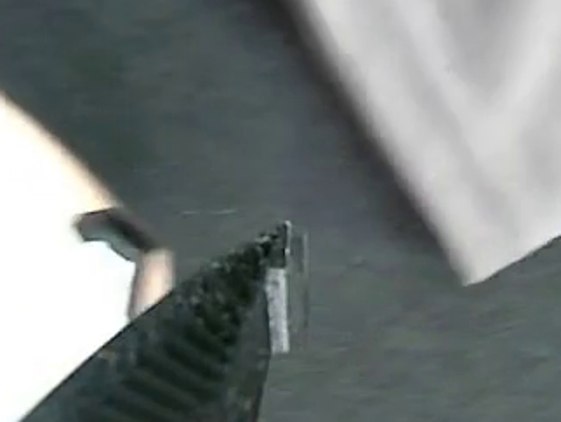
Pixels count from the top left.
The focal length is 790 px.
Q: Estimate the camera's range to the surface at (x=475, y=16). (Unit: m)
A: 0.149 meters
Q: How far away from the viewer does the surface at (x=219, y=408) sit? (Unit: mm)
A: 96 millimeters
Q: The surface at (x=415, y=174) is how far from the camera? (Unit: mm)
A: 168 millimeters
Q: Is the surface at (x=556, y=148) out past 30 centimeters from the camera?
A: no
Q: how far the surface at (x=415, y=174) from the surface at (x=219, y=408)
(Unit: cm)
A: 8.6 centimeters
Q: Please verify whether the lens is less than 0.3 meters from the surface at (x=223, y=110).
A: yes
